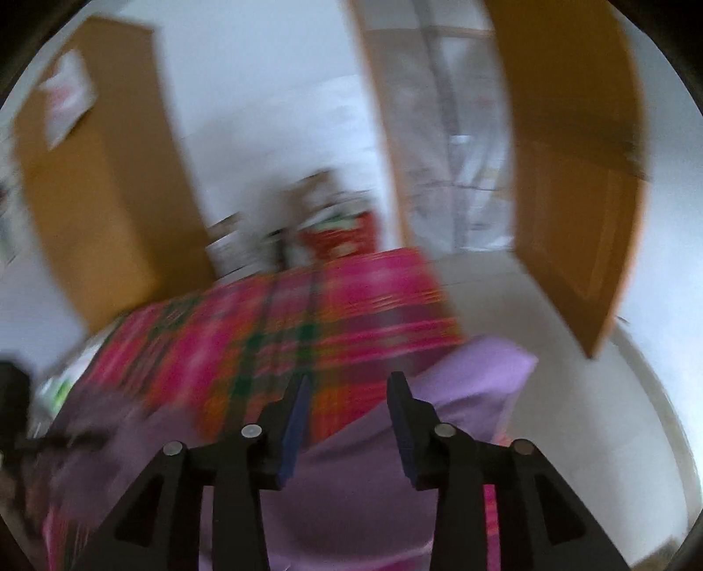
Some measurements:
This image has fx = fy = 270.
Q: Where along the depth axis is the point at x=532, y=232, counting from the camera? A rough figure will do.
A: Somewhere near 122 centimeters.
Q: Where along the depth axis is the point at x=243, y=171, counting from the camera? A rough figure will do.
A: Somewhere near 113 centimeters.
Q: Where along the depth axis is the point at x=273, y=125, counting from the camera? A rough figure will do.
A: Somewhere near 100 centimeters.
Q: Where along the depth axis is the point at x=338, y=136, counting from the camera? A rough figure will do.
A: Somewhere near 104 centimeters.
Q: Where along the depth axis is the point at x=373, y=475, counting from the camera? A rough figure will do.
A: Somewhere near 17 centimeters.
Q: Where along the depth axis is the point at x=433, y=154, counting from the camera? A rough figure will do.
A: Somewhere near 132 centimeters.
